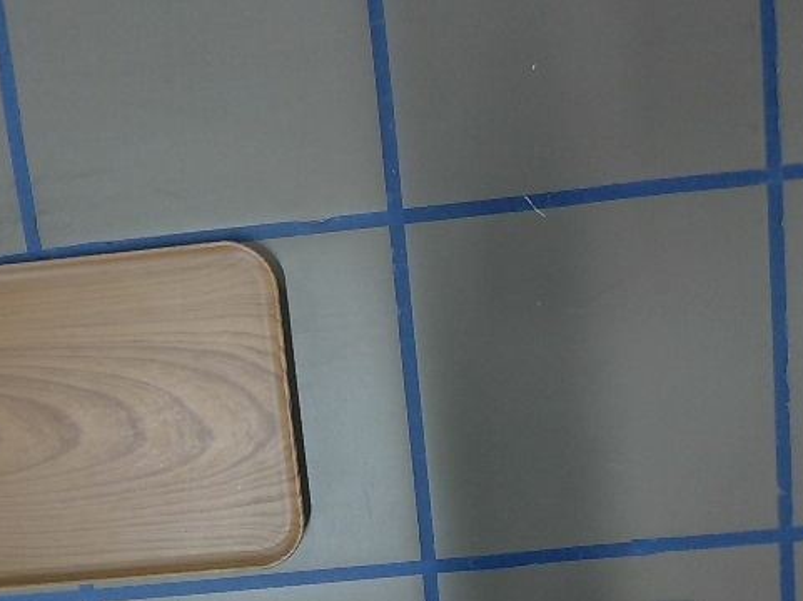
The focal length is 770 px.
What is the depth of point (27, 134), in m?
0.510
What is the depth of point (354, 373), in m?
0.521
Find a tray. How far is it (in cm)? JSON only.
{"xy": [64, 419], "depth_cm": 53.2}
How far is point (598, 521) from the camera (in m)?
0.527
